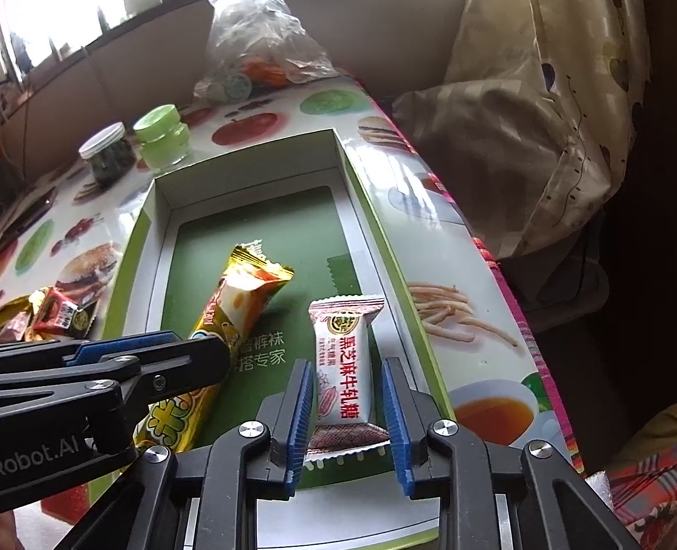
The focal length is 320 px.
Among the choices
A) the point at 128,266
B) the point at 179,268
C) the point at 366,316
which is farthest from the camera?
the point at 179,268

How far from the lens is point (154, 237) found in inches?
7.89

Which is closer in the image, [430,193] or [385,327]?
[385,327]

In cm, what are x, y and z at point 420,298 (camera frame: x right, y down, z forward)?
(4.2, 1.2, 16.0)

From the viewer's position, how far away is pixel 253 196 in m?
0.23

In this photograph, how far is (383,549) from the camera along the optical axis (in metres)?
0.07

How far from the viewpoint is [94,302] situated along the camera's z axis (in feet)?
0.59

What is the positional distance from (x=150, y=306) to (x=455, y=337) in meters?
0.18

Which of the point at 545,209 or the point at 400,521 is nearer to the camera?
the point at 400,521

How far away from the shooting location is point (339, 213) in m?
0.21

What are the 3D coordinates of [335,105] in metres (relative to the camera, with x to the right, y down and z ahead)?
(-0.004, -0.203, 0.342)

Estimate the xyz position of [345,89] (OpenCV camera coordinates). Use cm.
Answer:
(0.9, -25.3, 38.1)

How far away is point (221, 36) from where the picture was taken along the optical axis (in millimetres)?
343

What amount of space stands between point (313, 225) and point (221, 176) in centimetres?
9.0

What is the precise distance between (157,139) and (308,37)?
248 millimetres

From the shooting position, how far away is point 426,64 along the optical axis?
0.52m

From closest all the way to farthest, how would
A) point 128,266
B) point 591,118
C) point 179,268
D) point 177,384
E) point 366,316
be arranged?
point 177,384, point 366,316, point 128,266, point 179,268, point 591,118

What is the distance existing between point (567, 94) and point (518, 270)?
305 millimetres

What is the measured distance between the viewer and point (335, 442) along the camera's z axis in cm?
10.7

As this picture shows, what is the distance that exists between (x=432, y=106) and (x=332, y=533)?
0.59m

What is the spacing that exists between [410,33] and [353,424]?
0.65 meters

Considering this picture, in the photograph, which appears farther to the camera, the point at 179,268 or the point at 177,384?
the point at 179,268

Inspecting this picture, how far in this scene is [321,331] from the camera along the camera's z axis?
131 millimetres
